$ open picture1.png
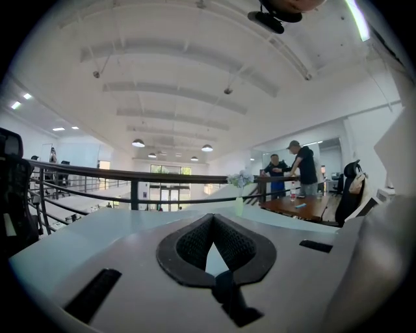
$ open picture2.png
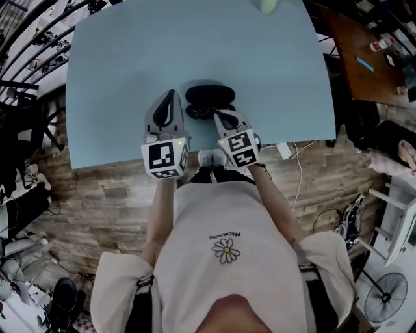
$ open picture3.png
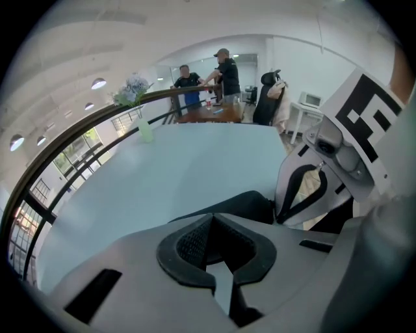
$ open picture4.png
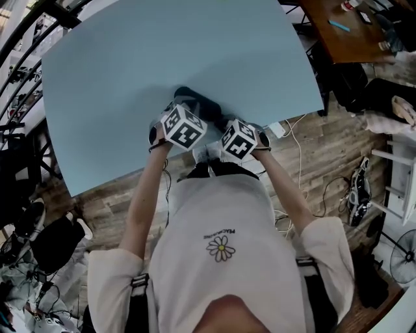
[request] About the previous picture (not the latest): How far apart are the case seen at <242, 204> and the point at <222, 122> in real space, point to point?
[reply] 0.68 metres
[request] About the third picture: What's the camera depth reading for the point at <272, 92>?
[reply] 0.66 metres
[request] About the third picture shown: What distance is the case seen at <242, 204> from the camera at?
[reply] 0.12 metres
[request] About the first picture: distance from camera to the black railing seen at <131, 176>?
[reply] 0.61 metres
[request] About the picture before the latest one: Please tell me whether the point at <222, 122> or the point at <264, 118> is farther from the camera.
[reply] the point at <264, 118>
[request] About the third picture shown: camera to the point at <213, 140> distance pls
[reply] 0.36 metres
